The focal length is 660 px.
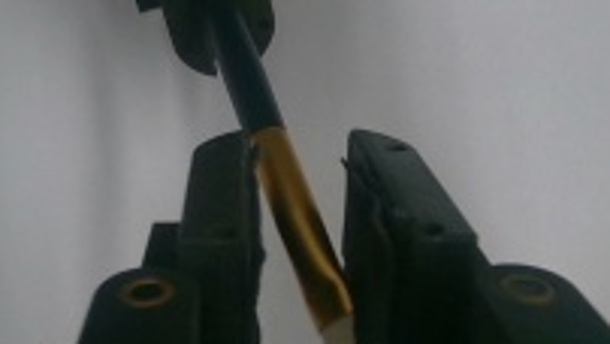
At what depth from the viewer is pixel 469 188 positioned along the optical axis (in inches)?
7.93

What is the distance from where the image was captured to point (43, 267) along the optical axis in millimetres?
164

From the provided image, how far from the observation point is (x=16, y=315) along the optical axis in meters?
0.162

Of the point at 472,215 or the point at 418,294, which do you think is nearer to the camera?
the point at 418,294

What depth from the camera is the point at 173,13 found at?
0.145 metres

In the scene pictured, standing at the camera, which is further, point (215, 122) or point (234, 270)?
point (215, 122)

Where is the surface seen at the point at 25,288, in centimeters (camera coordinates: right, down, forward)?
(-7.1, 3.0, 16.3)

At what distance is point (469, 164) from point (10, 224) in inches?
5.17

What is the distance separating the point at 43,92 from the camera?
0.167 m

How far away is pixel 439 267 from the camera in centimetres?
7.4

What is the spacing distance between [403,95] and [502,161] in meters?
0.037

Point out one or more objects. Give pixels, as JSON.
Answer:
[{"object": "gold ferrule", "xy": [300, 236]}]

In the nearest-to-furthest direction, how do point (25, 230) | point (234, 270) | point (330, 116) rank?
point (234, 270), point (25, 230), point (330, 116)

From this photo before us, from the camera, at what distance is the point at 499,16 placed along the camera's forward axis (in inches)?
8.20

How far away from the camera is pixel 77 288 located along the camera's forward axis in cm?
16.6

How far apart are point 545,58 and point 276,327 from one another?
11.8 centimetres

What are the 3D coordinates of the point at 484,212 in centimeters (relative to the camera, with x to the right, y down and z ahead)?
(5.3, 1.2, 20.3)

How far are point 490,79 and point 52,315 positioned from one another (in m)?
0.144
